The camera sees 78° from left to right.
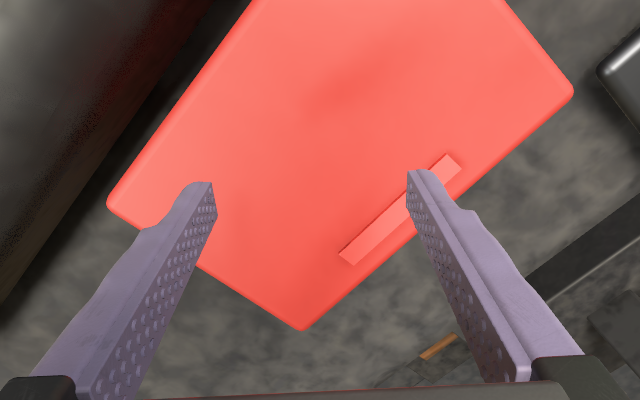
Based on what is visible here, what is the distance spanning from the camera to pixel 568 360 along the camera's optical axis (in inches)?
2.87

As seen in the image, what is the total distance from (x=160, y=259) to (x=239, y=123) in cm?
14.1

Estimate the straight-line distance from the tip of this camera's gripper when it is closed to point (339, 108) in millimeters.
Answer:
88

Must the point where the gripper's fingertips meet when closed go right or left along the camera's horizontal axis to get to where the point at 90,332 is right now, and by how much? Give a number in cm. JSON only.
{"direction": "left", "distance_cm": 4.7}

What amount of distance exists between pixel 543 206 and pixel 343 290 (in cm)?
26.0

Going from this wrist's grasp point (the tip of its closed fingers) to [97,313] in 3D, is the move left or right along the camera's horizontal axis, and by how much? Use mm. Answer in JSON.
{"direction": "left", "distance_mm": 49}

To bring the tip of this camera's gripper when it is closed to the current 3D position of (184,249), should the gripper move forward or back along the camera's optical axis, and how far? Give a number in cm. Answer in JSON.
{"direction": "back", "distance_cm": 4.0}

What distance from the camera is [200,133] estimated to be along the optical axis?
9.53 inches

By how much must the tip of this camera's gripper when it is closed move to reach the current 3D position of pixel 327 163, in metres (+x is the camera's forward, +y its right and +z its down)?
(0.085, 0.009, -0.021)

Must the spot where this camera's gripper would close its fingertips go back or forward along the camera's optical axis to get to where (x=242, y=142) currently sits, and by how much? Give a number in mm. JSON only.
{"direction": "forward", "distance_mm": 77}

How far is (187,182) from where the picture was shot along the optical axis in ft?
0.84

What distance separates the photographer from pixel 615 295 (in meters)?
0.95

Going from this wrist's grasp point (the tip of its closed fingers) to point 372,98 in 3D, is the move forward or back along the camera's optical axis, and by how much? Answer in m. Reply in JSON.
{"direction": "forward", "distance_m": 0.067}

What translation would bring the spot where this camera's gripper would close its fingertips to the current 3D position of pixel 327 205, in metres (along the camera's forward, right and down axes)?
(0.098, 0.009, 0.006)

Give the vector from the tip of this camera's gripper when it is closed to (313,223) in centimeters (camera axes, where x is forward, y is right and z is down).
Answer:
(10.4, 0.0, 1.9)

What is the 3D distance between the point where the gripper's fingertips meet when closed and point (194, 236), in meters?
0.05

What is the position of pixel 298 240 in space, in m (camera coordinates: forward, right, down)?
(0.278, -0.015, 0.028)

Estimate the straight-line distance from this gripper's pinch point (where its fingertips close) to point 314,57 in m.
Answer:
0.10

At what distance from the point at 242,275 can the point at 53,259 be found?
276mm

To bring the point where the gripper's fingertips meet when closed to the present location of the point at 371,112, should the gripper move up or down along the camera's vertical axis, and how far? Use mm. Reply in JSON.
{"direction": "up", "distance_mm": 50}
